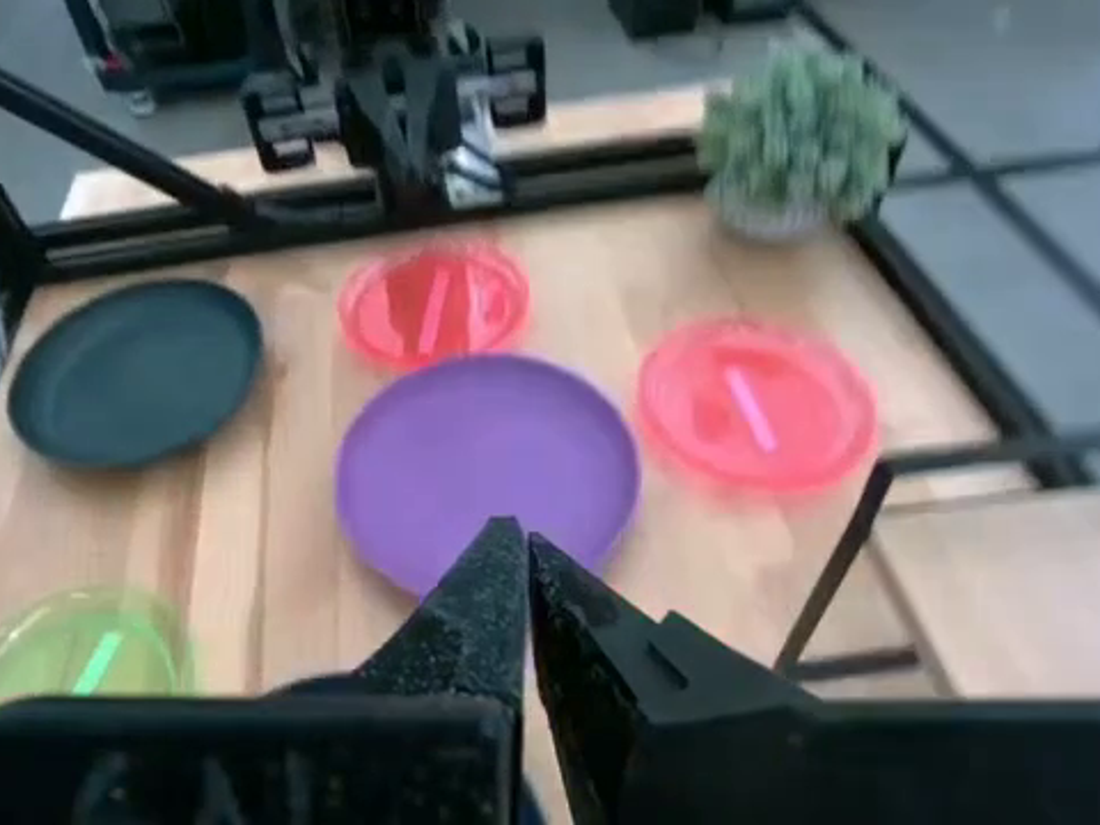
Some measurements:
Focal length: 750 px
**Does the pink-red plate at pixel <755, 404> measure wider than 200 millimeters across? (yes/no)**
no

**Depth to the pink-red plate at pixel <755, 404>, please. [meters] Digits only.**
0.516

